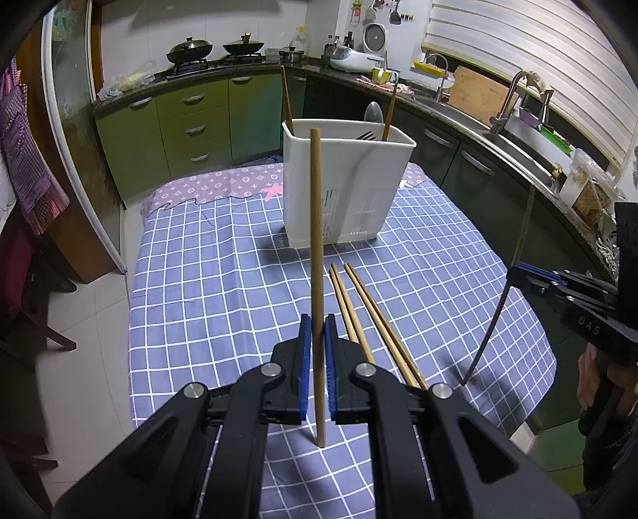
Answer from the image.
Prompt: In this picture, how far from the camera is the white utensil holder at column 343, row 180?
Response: 10 inches

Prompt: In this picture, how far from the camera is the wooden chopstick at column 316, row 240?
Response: 5 inches

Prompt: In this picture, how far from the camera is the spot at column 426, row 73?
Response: 41 inches

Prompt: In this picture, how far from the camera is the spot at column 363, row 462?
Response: 7 inches

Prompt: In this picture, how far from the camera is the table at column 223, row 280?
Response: 11 inches

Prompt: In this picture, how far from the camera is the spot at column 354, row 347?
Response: 4 inches

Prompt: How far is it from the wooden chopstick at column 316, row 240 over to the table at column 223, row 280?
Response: 8 inches

